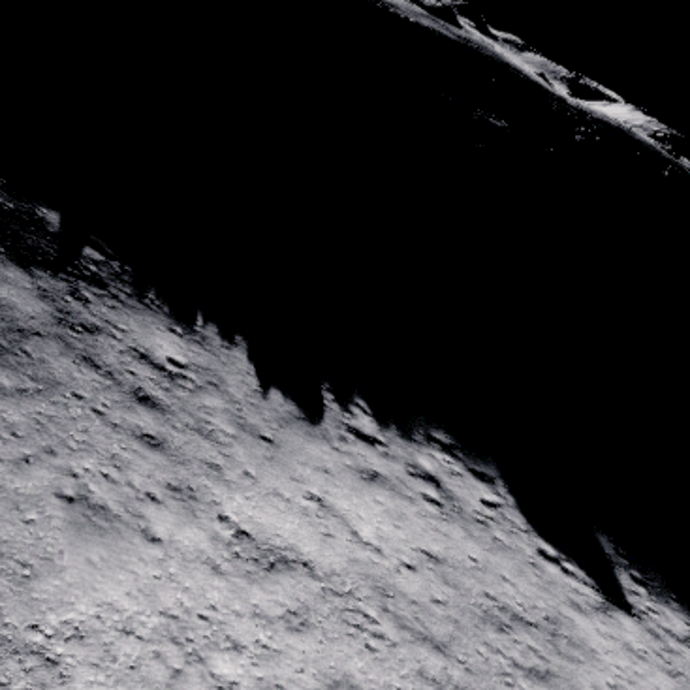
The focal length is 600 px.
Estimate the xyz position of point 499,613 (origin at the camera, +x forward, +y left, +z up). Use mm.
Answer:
(13858, -3266, -5685)

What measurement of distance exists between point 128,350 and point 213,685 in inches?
262

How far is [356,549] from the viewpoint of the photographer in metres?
12.8

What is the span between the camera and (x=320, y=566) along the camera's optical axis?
1192cm

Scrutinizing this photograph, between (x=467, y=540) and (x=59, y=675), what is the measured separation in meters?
9.52

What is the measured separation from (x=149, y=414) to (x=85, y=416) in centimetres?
129

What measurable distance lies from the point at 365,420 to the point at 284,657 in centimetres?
692

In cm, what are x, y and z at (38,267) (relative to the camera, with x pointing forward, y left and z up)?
(1297, 686, 175)

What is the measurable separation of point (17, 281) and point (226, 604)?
7.80m

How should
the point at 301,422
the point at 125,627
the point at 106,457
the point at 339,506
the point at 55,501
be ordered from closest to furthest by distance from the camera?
the point at 125,627 < the point at 55,501 < the point at 106,457 < the point at 339,506 < the point at 301,422

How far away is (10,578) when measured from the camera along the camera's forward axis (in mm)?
8666

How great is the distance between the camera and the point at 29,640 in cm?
832

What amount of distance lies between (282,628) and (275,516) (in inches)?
85.9

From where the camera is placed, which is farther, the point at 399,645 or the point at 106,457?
the point at 399,645

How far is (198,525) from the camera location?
36.3 feet

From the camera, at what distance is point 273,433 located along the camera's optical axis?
1384cm

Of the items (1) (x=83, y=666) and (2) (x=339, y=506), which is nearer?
(1) (x=83, y=666)

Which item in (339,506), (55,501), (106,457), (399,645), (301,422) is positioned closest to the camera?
(55,501)

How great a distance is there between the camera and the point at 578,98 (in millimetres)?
47949

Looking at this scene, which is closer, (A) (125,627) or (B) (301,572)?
(A) (125,627)

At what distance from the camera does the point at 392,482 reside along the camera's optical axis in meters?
15.1

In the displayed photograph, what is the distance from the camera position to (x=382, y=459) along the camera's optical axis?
1547 centimetres

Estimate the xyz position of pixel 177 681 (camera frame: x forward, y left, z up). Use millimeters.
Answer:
(8987, 2401, -4710)
